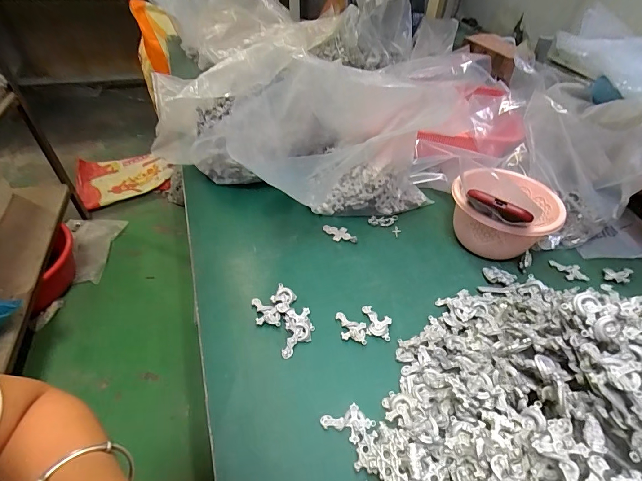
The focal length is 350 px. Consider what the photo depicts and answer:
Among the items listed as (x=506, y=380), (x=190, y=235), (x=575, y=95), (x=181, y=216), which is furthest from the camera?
(x=181, y=216)

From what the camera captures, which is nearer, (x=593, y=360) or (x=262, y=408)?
(x=593, y=360)

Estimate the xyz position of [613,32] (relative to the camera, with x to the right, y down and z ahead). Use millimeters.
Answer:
(632, -451, 755)

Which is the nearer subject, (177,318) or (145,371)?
(145,371)

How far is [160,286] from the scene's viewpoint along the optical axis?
1369 mm

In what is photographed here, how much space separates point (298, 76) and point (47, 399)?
436mm

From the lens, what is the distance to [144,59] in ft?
4.935

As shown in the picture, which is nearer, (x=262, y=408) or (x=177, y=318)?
(x=262, y=408)

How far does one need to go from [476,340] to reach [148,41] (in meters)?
1.643

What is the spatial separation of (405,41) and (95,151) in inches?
85.02

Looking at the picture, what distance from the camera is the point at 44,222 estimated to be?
4.312 feet

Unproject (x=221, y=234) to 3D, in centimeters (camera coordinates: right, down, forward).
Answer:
(-15.5, -0.9, 54.4)

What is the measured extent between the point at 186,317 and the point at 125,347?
0.223 metres

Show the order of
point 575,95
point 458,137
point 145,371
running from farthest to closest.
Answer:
point 145,371
point 575,95
point 458,137

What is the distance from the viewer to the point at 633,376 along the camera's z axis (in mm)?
254

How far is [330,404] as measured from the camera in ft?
1.169

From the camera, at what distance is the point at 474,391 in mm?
317

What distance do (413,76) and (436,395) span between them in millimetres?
509

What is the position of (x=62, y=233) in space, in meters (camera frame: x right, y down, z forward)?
(-1.022, -0.029, 1.380)

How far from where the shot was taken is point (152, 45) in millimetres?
1419

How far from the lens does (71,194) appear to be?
5.056 feet

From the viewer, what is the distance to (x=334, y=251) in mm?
527

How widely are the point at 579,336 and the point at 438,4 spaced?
255.9 cm
